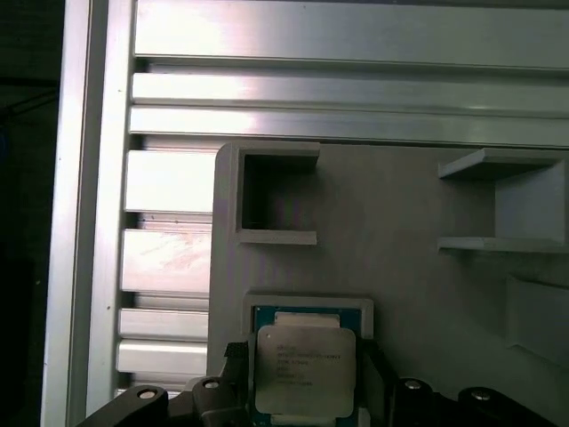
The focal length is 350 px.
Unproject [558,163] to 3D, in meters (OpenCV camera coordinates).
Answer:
(0.103, -0.020, 0.130)

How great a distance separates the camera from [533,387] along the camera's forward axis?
0.539 ft

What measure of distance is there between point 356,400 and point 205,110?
0.15m

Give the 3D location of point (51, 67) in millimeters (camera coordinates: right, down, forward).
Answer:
(-701, -454, 1056)

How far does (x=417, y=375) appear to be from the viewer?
0.17 m

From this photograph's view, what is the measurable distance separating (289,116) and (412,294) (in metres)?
0.11

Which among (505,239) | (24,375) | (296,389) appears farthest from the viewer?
(24,375)

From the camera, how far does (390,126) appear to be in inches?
6.96

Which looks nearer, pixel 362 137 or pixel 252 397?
pixel 252 397

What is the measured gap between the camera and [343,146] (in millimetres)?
171

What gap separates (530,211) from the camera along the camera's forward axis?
0.469 ft

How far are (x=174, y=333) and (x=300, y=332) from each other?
66 mm

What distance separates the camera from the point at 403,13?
0.18 metres

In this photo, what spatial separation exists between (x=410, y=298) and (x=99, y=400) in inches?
6.34

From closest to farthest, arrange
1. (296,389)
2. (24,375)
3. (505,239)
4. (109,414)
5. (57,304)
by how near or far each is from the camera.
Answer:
(109,414)
(505,239)
(296,389)
(57,304)
(24,375)

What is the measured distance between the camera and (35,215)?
1030 millimetres

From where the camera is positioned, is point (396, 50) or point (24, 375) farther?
point (24, 375)

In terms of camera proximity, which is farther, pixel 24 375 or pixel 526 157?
pixel 24 375

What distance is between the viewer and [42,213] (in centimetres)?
103.0

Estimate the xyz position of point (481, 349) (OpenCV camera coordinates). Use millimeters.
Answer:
(94, 62, 165)

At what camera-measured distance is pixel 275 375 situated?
0.15 metres

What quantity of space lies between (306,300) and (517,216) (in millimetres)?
98

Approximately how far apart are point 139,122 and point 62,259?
7.9 cm
